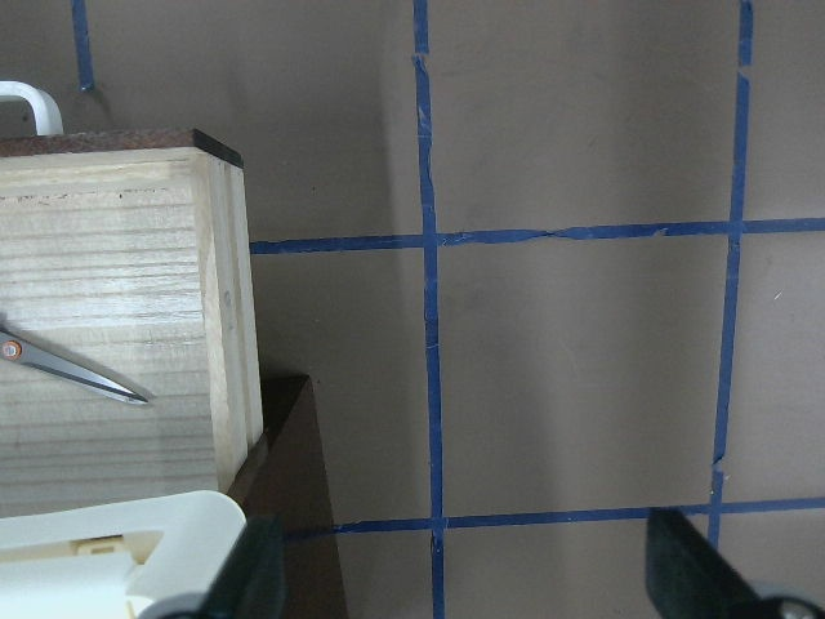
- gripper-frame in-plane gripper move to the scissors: 9.5 in left / 0.5 in up
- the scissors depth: 13.6 in
